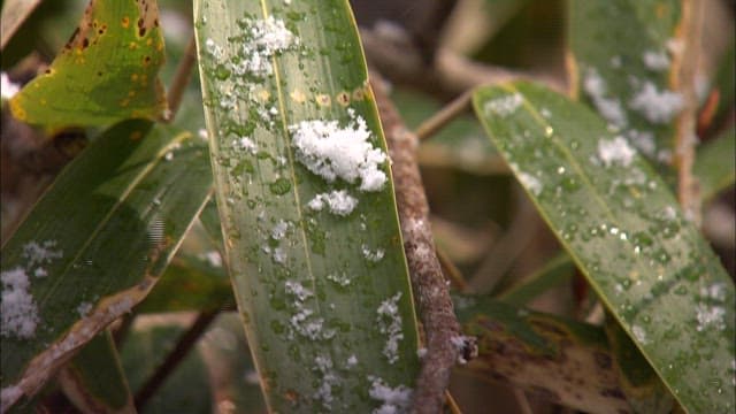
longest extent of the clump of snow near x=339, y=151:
2.6 cm
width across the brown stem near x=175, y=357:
0.4 cm
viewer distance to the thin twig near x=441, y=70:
54.7 cm
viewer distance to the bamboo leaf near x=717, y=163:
45.4 cm
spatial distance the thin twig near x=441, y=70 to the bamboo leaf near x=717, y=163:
13.3 cm
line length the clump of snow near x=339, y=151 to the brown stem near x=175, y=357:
10.7 cm
